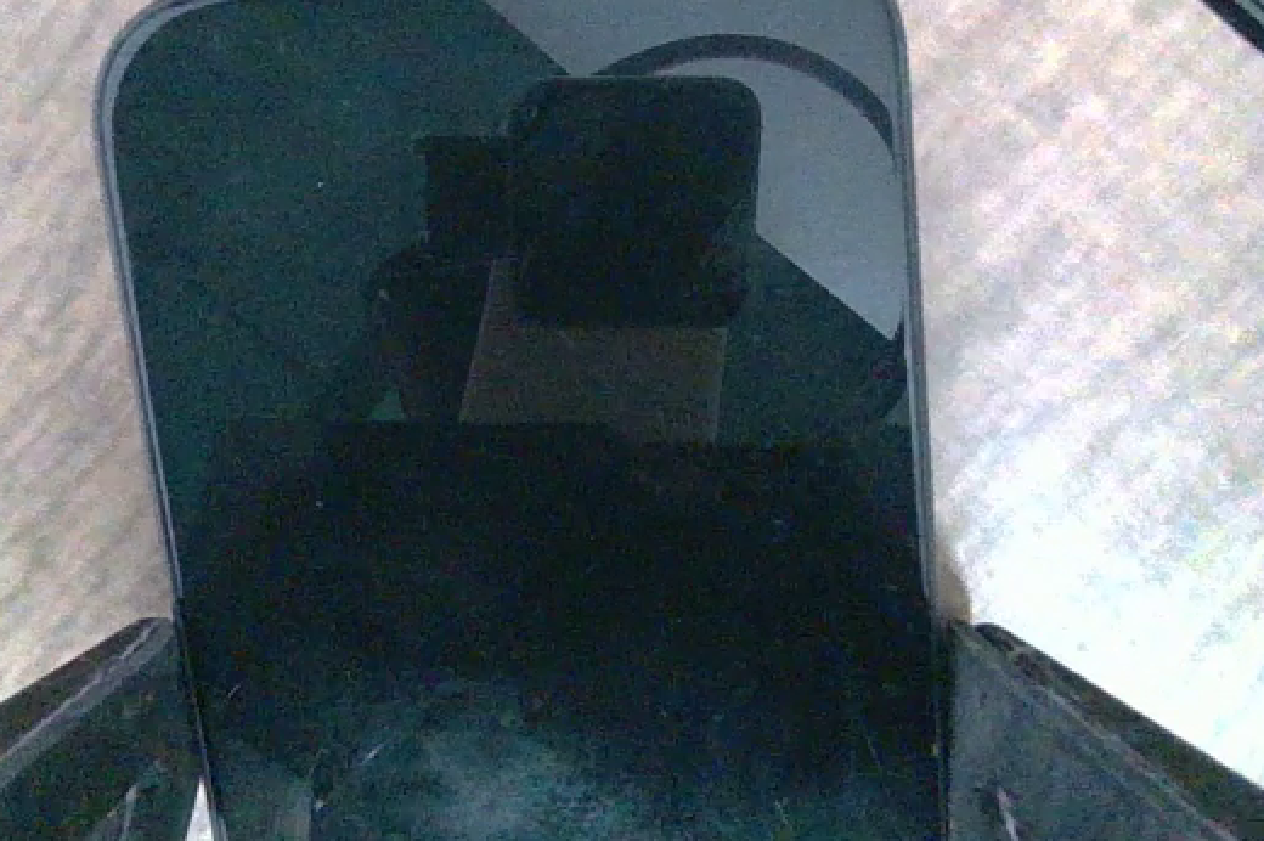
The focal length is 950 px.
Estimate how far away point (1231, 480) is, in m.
0.093
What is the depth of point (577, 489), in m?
0.088
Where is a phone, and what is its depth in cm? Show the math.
Pixel: (516, 249)
Edges: (157, 462), (924, 415)
Span in pixels = √((924 - 157)² + (462 - 415)²) = 768 px
Physical span ≈ 7.2 cm
Depth = focal length × physical span / span in pixels = 950 × 7.2 / 768 = 8.9 cm
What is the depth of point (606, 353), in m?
0.086
